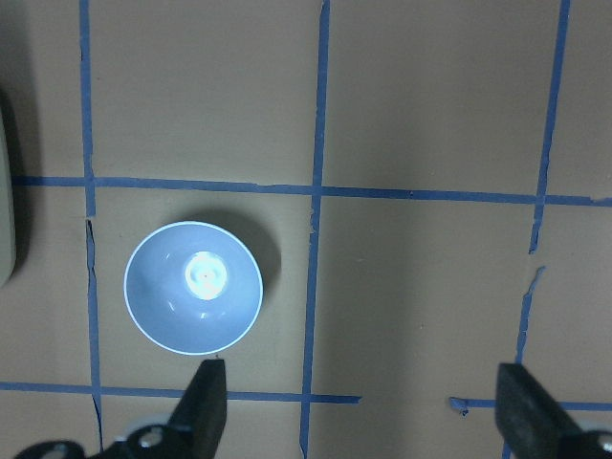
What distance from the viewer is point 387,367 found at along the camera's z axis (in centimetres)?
51.2

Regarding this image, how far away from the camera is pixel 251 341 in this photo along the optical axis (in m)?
0.51

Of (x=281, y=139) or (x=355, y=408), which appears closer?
(x=281, y=139)

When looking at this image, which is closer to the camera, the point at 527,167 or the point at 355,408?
the point at 527,167

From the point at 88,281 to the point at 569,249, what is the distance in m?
0.53

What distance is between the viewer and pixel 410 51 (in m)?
0.45

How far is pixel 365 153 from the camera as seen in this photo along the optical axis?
18.44 inches

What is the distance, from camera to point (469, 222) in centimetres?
48.1

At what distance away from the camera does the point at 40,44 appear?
44.5 centimetres

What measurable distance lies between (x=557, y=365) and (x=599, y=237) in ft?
0.51

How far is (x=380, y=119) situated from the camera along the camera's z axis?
461 millimetres

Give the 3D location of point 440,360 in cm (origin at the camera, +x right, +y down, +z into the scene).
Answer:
(14.5, 15.1, 51.1)

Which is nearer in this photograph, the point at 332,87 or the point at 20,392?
the point at 332,87

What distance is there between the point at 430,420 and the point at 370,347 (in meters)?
0.12

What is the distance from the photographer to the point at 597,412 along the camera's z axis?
51.9 centimetres

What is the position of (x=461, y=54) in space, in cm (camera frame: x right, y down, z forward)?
(14.8, -17.4, 44.9)

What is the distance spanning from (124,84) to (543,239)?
18.48 inches

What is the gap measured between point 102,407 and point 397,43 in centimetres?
51.6

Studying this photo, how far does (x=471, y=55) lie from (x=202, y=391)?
17.24 inches

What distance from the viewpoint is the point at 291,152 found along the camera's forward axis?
46.8 cm

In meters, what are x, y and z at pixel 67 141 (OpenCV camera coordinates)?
(-0.256, -0.091, 0.464)
